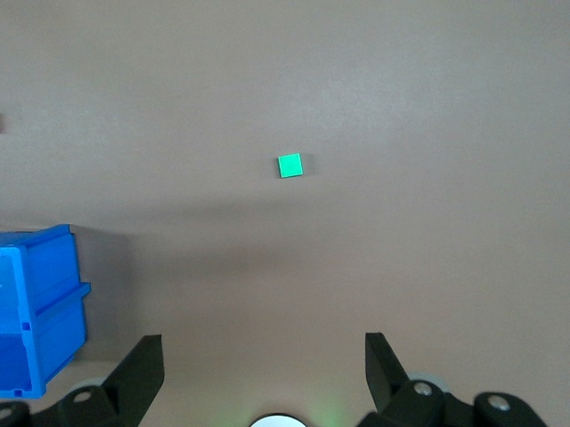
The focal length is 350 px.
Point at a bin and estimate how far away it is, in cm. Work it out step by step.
Location: (40, 307)
Edge pixels: (45, 229), (45, 392)
Apparent size = 392 - 229 = 163 px
True size ~ 26.2 cm
Depth = focal length * true size / apparent size = 350 * 26.2 / 163 = 56.3 cm
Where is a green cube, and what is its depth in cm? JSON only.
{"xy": [289, 165], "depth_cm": 57.4}
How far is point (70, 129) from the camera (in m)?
0.600
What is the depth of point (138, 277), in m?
0.651
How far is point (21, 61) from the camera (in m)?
0.580
